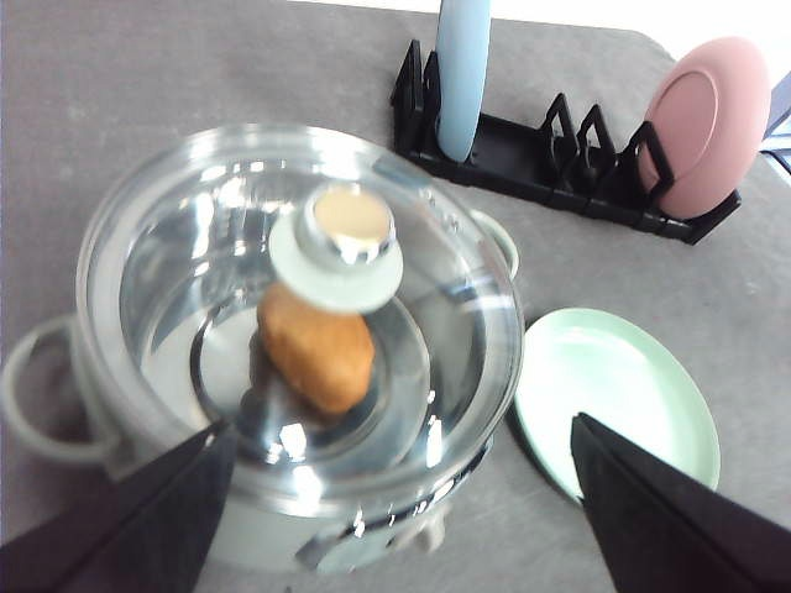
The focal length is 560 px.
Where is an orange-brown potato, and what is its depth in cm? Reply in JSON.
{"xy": [317, 349], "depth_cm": 33.4}
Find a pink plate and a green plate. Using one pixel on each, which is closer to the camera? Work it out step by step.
Pink plate: pixel (707, 122), depth ≈ 59.5 cm
Green plate: pixel (618, 395), depth ≈ 53.2 cm
Depths: 53.2 < 59.5
Closer: green plate
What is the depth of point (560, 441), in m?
0.477
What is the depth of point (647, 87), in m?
0.931
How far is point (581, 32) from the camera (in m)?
0.969
